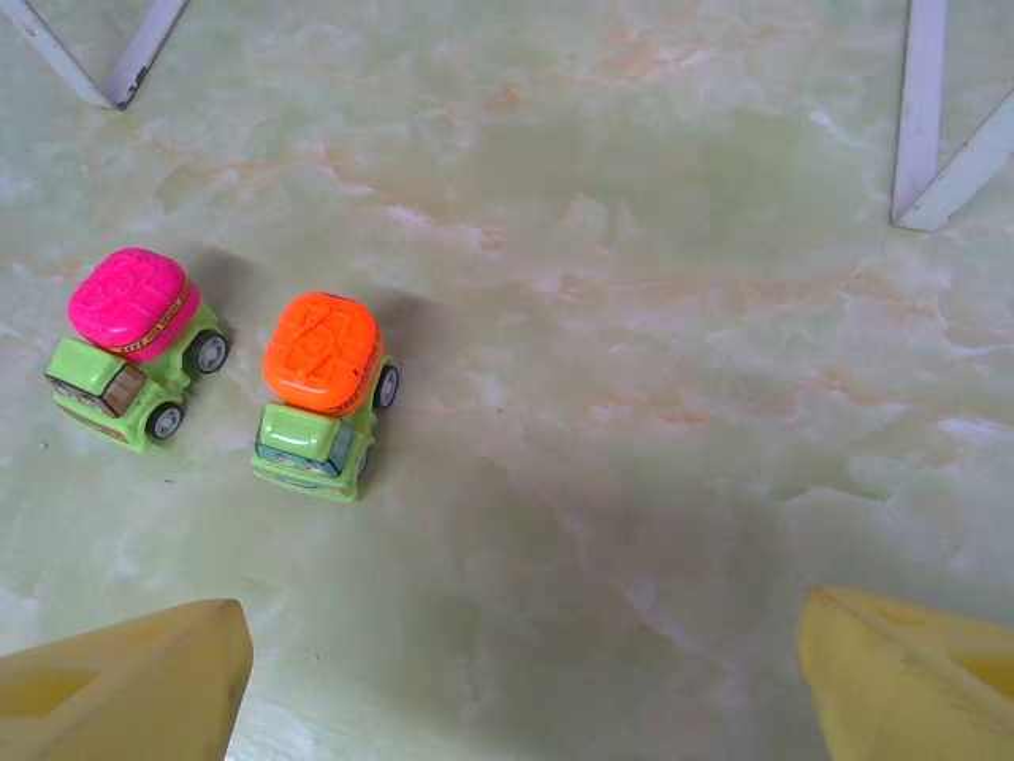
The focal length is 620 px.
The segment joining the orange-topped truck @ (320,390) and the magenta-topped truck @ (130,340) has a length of 5.6 centimeters.
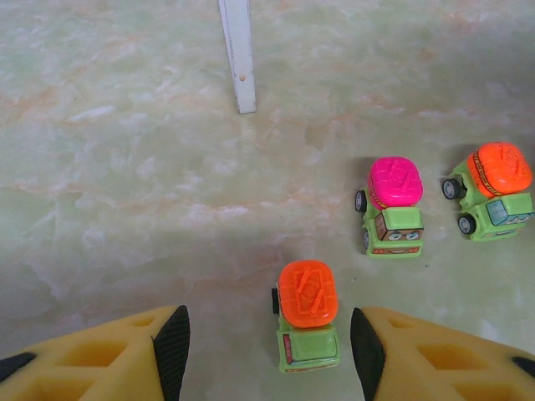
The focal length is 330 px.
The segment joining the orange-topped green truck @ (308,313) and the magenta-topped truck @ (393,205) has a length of 7.1 centimeters.
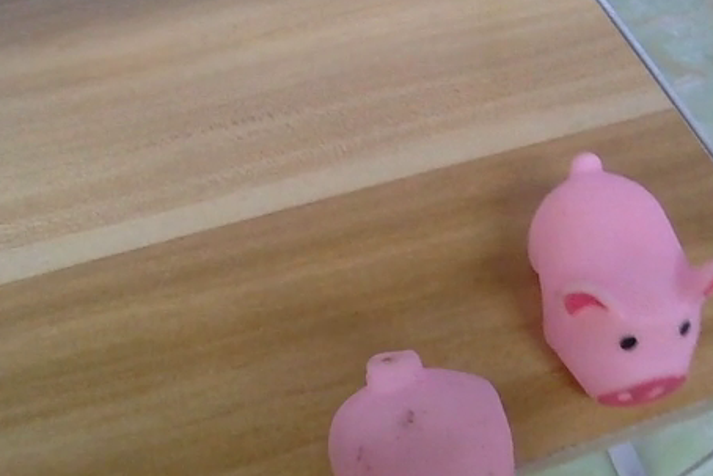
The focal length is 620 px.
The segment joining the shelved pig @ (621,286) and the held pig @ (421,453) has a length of 5.3 centimeters.
